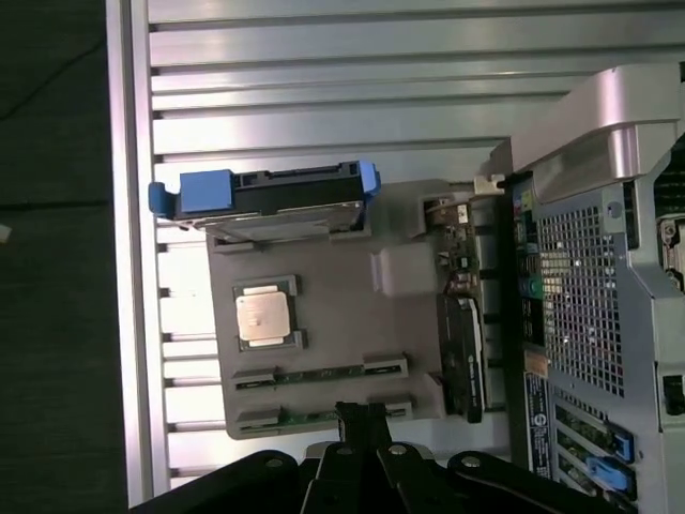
d(the hard drive at <267, 198>, the silver processor chip at <264, 317>): 6 inches
the silver processor chip at <264, 317> depth from viewpoint: 14 inches
distant one of the spot at <414, 382>, the hard drive at <267, 198>: The spot at <414, 382>
the spot at <344, 290> depth estimate: 14 inches
larger camera distance the spot at <484, 191> or the spot at <21, 205>: The spot at <21, 205>
the spot at <656, 432> depth: 8 inches
estimated depth of the spot at <376, 371>: 14 inches
the spot at <656, 432> to the spot at <484, 191> straight line: 6 inches
